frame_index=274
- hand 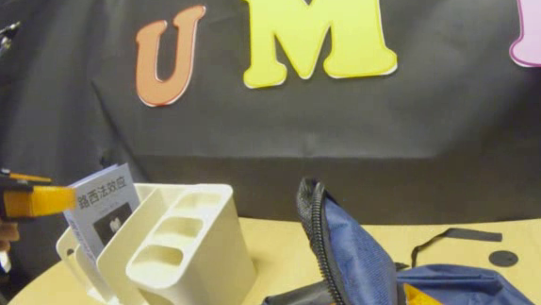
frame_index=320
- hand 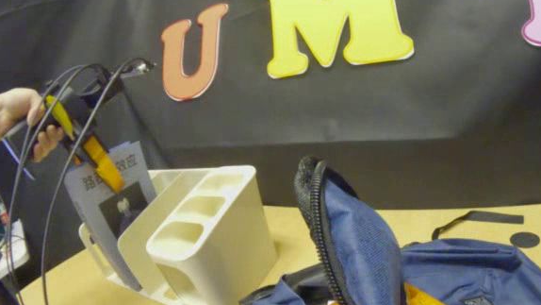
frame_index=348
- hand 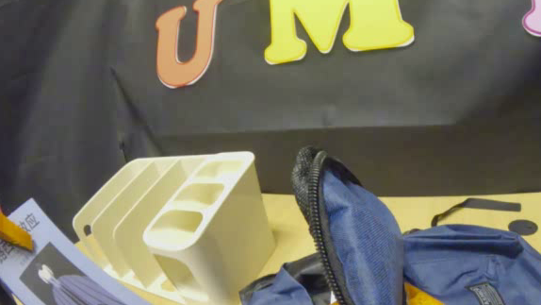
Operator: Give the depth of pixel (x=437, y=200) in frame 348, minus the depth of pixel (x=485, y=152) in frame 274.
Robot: 10.0 centimeters
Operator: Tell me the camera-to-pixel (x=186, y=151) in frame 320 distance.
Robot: 96.5 centimeters
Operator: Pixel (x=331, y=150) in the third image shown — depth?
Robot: 66.5 centimeters
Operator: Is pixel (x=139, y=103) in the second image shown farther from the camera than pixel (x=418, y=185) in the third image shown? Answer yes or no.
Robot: yes
